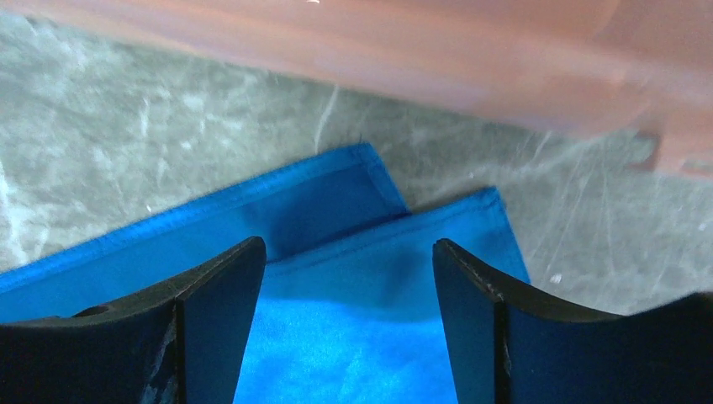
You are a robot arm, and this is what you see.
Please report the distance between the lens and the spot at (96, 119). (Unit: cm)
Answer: 15.7 cm
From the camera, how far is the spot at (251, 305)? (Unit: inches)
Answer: 5.2 in
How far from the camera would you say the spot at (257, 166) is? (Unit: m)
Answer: 0.162 m
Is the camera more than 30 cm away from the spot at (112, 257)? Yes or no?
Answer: no
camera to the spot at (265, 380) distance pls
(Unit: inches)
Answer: 6.7 in
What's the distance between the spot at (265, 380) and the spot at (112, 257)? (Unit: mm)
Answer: 89 mm
